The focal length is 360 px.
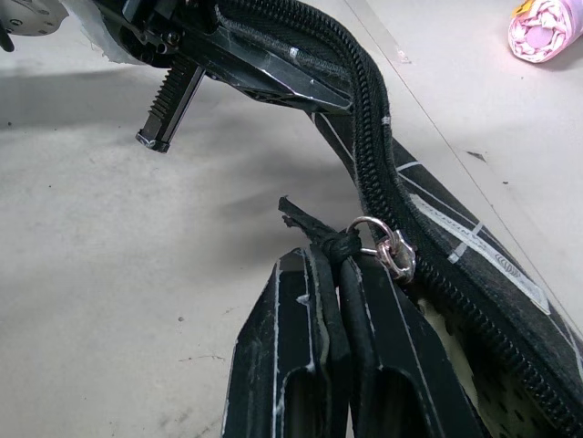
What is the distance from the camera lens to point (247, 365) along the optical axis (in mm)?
60

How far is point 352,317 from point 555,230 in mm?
215

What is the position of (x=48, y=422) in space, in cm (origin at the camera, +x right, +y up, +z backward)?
(-9.7, -8.2, -14.5)

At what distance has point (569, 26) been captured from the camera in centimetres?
28.8

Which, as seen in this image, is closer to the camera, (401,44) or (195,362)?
(195,362)

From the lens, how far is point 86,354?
0.160 m

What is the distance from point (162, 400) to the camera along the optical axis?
15.3 centimetres

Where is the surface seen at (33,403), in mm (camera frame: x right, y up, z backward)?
(-106, -76, -148)

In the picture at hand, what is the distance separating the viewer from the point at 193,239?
0.198 meters

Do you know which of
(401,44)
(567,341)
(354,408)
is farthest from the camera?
(401,44)

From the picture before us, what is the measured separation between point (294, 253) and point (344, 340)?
0.029 metres

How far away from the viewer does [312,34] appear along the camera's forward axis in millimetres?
107

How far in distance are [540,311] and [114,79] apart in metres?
0.291

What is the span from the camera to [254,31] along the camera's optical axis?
113 millimetres

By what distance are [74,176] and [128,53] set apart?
0.108 m

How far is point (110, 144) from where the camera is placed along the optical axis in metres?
0.231

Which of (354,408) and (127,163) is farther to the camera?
(127,163)

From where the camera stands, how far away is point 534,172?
0.245 meters

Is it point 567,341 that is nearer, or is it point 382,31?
point 567,341

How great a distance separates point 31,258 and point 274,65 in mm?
162

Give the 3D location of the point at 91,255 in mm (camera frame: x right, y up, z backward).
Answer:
(-103, -19, -188)

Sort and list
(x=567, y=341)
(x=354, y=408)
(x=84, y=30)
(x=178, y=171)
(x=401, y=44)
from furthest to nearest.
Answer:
1. (x=401, y=44)
2. (x=178, y=171)
3. (x=84, y=30)
4. (x=567, y=341)
5. (x=354, y=408)

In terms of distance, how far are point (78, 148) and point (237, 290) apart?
5.63 inches
